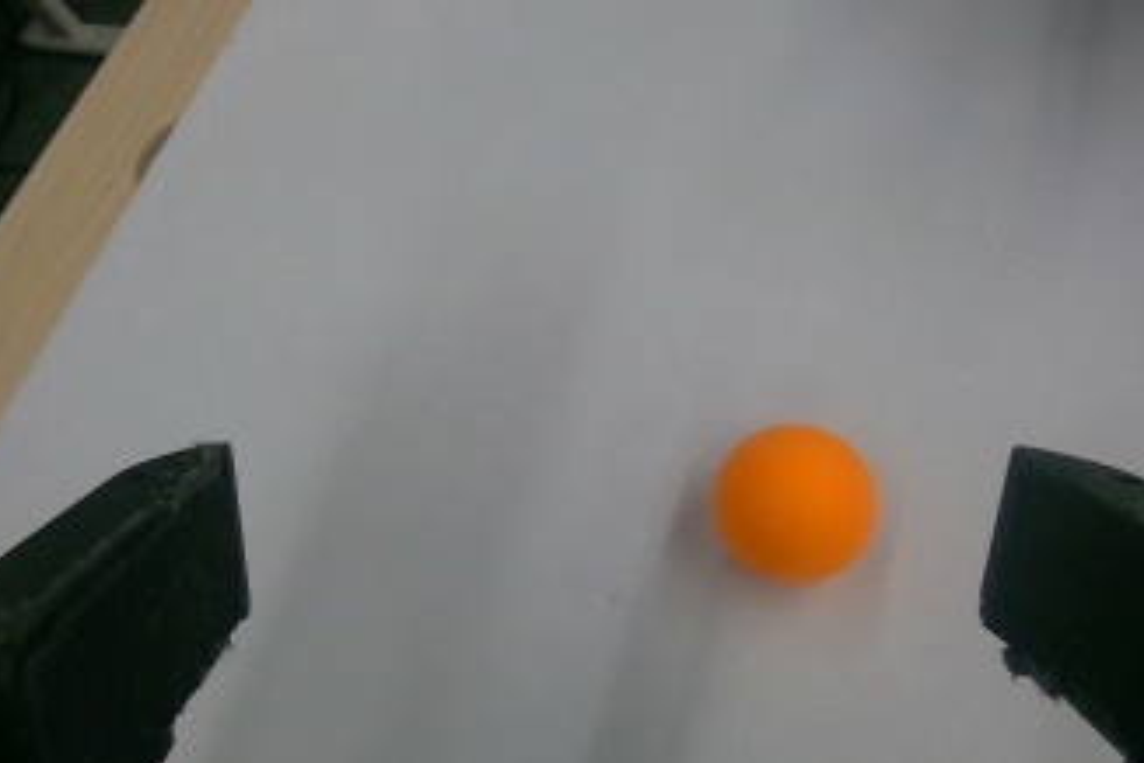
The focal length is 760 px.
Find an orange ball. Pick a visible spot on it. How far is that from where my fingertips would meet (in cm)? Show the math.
Where the fingertips would meet: pixel (610, 470), depth ≈ 11.4 cm
Orange ball: pixel (795, 481), depth ≈ 18.0 cm
Forward = object depth - fingertip depth = 18.0 - 11.4 = 6.6 cm
Right of the fingertips ≈ 5.0 cm
Down from the fingertips ≈ 0.7 cm
Distance = sqrt(forward^2 + right^2 + down^2) = sqrt(6.6^2 + 5.0^2 + 0.7^2) = 8.3 cm
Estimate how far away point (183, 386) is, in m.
0.278
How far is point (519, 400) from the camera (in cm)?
24.7
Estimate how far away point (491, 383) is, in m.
0.252
